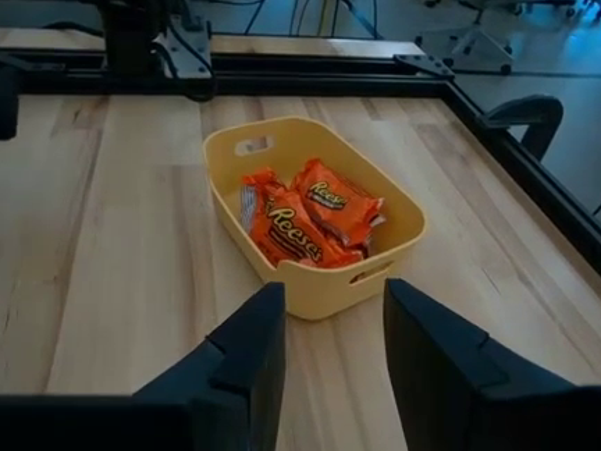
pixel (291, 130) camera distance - 35.9 cm
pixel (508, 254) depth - 36.2 cm
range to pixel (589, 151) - 245.3 cm
